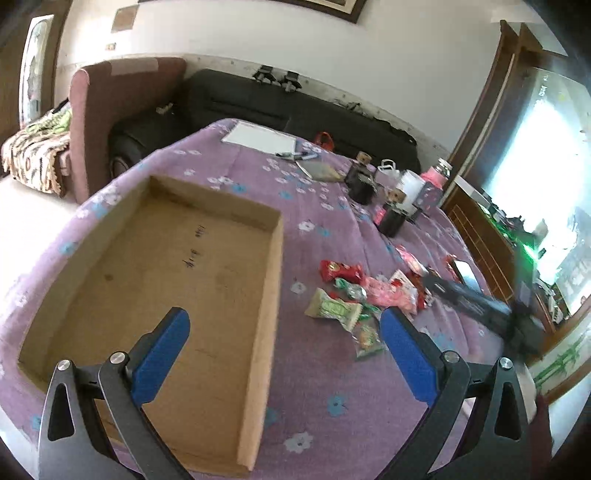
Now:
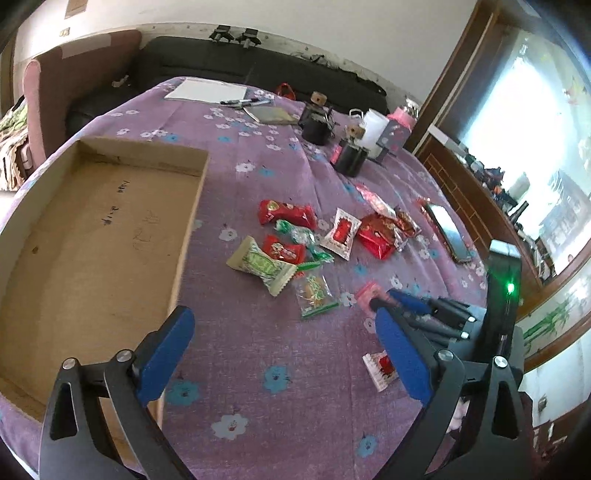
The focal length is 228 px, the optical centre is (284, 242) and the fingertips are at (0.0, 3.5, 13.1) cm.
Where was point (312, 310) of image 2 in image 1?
[365, 352]
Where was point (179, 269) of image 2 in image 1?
[270, 318]
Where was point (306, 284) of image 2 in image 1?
[361, 332]
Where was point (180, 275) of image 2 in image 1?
[274, 323]
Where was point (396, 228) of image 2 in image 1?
[427, 285]
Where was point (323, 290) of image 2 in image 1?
[374, 337]
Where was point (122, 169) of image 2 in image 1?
[194, 212]
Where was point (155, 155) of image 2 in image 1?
[229, 205]
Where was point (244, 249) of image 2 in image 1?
[317, 299]
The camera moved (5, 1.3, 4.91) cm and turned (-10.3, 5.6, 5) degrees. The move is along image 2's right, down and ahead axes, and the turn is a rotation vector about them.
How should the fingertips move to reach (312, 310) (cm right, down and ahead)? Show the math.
Match in image 1: (365, 352)
Lens distortion: too large to triangulate
Depth ≈ 19.8 cm
Right of the camera ≈ 2.5 cm
Down from the camera ≈ 6.1 cm
Offset = (right, down, depth) − fingertips = (2.5, 6.1, 19.8) − (0.0, 3.5, 13.1) = (2.5, 2.6, 6.7) cm
Would closing now pinch that exact spot? no
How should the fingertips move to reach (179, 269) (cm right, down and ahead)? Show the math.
Match in image 1: (270, 318)
Lens distortion: too large to triangulate
Depth ≈ 15.0 cm
Right of the camera ≈ -7.5 cm
Down from the camera ≈ 1.9 cm
Offset = (right, down, depth) − fingertips = (-7.5, 1.9, 15.0) − (0.0, 3.5, 13.1) = (-7.5, -1.6, 1.9) cm
Would closing now pinch that exact spot? no
